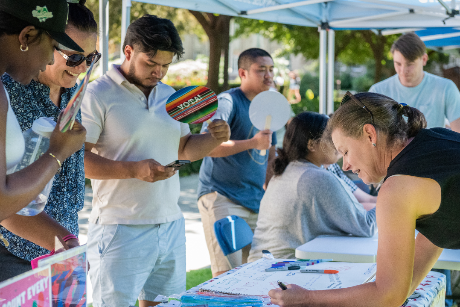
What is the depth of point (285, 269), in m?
2.00
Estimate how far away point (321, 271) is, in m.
1.94
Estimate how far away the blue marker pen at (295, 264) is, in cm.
204.9
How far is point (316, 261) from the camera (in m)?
2.14
